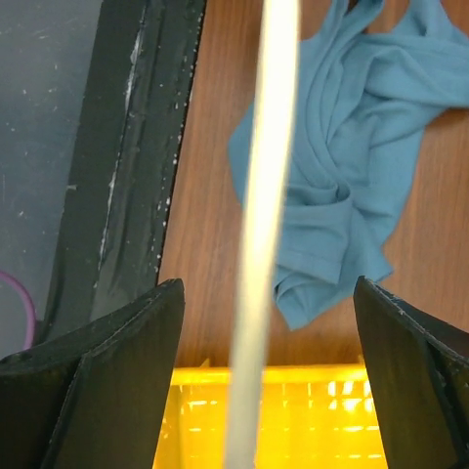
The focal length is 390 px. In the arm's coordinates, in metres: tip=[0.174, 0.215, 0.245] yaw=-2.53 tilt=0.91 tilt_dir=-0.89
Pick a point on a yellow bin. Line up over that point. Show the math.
Yellow bin: at (319, 419)
Where the gripper would land: (287, 267)
Gap right in the picture ≈ 0.030 m
Gap up in the picture ≈ -0.152 m
Picture right, in the arm's axes = (cos(yaw), sin(yaw)) = (cos(-2.53), sin(-2.53)) = (-0.819, -0.574)
Picture up, in the arm's axes = (-sin(yaw), cos(yaw)) = (0.574, -0.819)
Move = gap right × picture right + gap up × picture up = 0.030 × (-0.819, -0.574) + (-0.152) × (0.574, -0.819) = (-0.112, 0.107) m
Target = tip + move = (0.174, 0.215) + (-0.112, 0.107) = (0.062, 0.322) m
Length of the move = √((-0.112)² + 0.107²) = 0.155 m
Lined up to begin with (within 0.02 m)? 0.155 ≥ 0.02, so no
